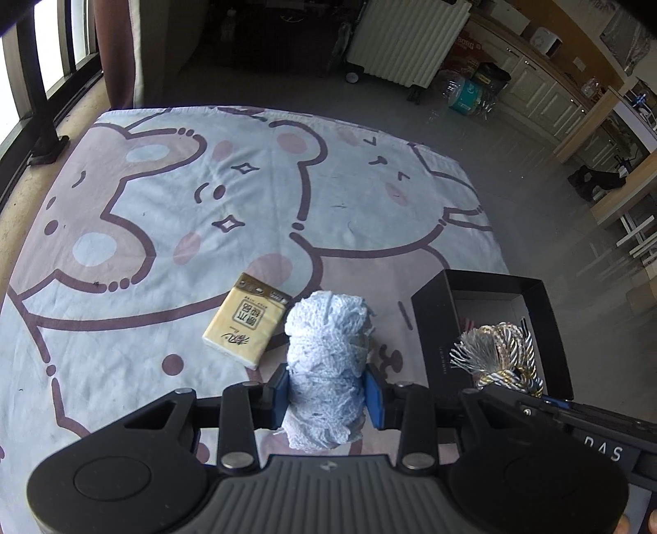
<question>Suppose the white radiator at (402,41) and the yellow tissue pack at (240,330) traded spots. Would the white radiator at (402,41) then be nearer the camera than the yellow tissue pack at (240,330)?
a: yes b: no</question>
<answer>a</answer>
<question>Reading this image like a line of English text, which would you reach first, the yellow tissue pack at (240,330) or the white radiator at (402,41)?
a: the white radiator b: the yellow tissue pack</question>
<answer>b</answer>
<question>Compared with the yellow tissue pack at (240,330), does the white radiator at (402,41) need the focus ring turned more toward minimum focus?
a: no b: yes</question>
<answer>a</answer>
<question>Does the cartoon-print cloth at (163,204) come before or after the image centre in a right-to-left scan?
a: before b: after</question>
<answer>b</answer>
